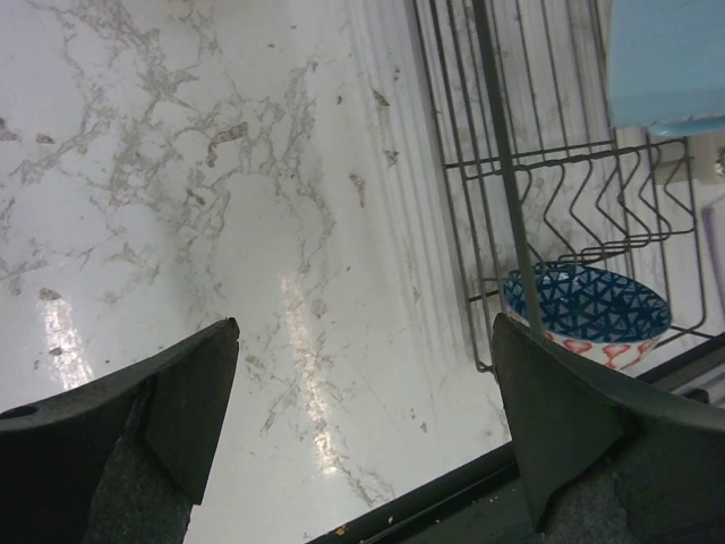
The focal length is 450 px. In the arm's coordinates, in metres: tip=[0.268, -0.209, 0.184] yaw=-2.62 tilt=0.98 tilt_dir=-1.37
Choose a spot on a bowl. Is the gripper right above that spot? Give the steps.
Bowl: pixel (607, 317)
Spot straight below the gripper: (261, 308)
Error right in the picture ≈ 0.272 m
Error up in the picture ≈ -0.013 m
Picture right, in the arm's axes = (cos(yaw), sin(yaw)) = (cos(-2.62), sin(-2.62)) = (-0.867, -0.498)
Picture up, in the arm's axes = (-sin(yaw), cos(yaw)) = (0.498, -0.867)
Move = error right · picture right + error up · picture up = 0.272 · (-0.867, -0.498) + (-0.013) · (0.498, -0.867) = (-0.242, -0.124) m
Goal = tip + move = (0.268, -0.209) + (-0.242, -0.124) = (0.026, -0.333) m
Length of the move = √((-0.242)² + (-0.124)²) = 0.272 m
Lined up (within 0.02 m)? 0.272 ≥ 0.02, so no
